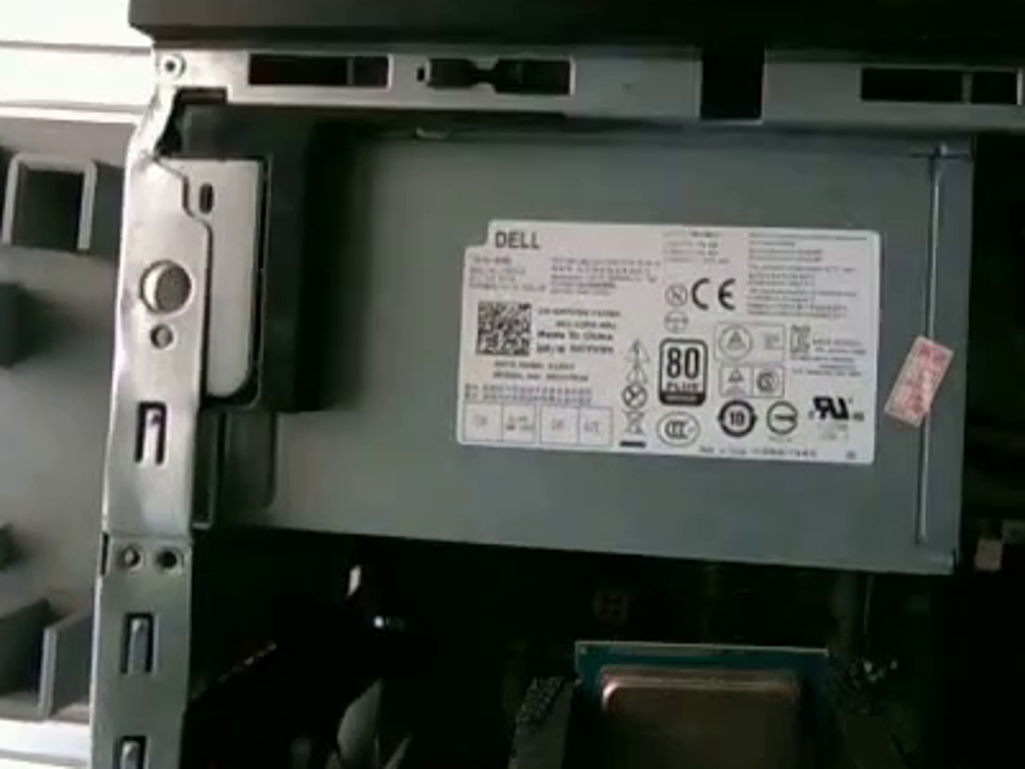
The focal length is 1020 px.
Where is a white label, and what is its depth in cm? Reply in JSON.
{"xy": [683, 341], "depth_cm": 18.8}
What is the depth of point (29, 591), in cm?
35.8
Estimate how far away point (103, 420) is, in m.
0.358
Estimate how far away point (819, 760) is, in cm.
14.6
